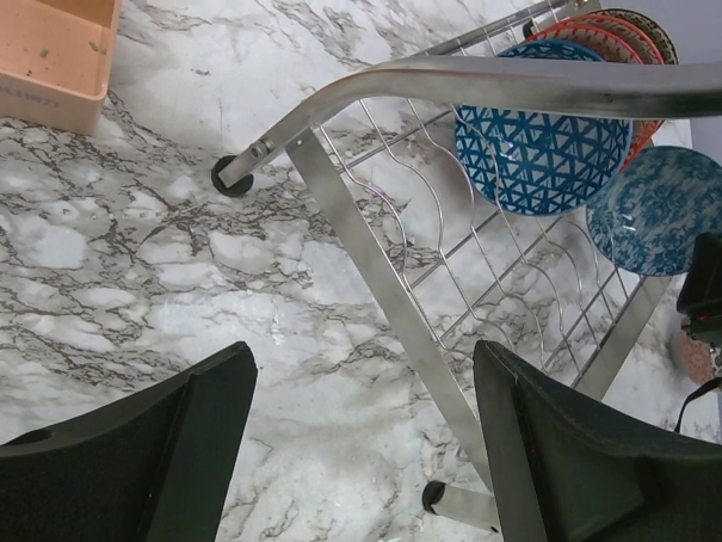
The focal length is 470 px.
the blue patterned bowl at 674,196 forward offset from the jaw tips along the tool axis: 24 centimetres
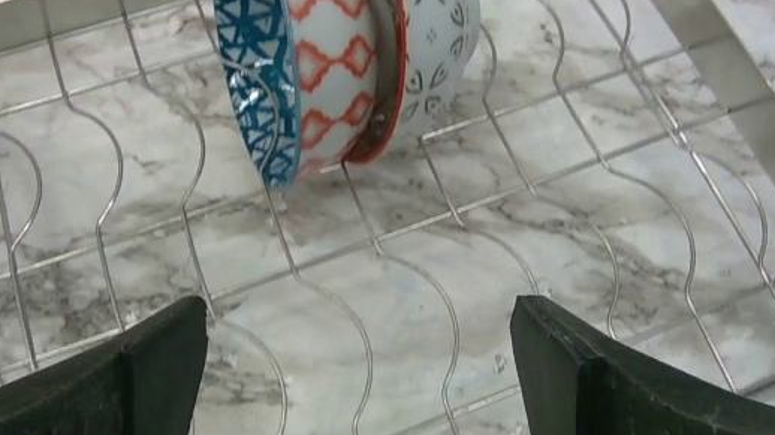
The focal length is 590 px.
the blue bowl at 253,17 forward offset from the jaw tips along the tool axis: 18 centimetres
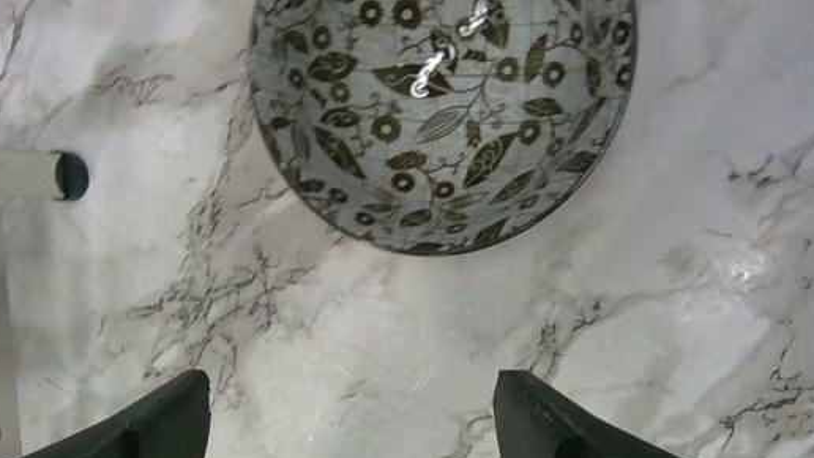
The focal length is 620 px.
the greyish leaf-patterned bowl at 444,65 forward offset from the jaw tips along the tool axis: 13 centimetres
